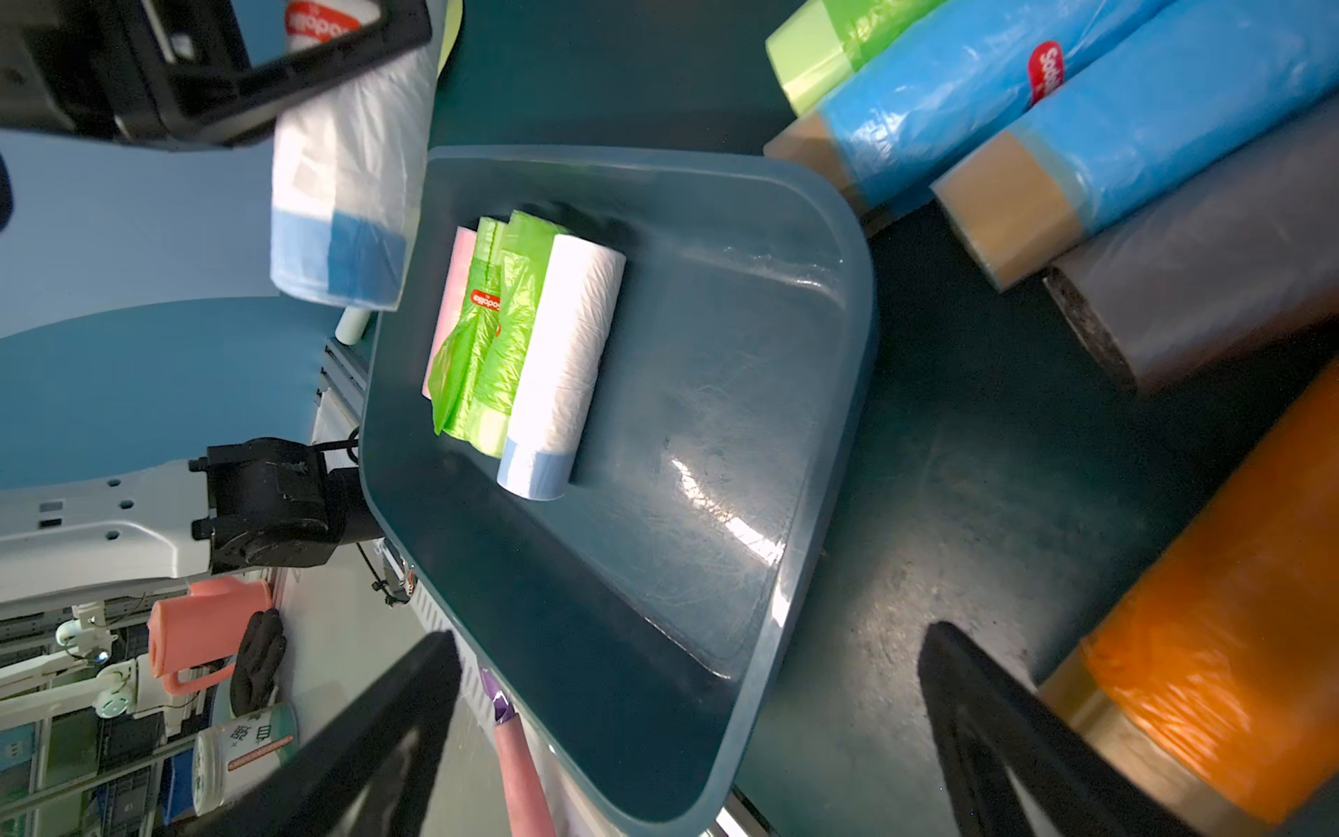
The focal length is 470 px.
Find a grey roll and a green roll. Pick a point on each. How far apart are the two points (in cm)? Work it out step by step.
Grey roll: pixel (1211, 274), depth ≈ 12.1 cm
Green roll: pixel (527, 239), depth ≈ 29.2 cm
Difference across the image ≈ 23.6 cm
Depth difference = 29.2 - 12.1 = 17.1 cm
Distance = √(difference across the image² + depth difference²) = √(23.6² + 17.1²) = 29.1 cm
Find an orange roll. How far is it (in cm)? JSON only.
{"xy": [1211, 652], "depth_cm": 11.8}
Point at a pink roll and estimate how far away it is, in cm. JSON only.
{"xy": [462, 254], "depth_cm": 34.9}
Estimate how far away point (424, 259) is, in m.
0.363
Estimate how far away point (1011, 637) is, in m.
0.174
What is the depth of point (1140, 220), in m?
0.132
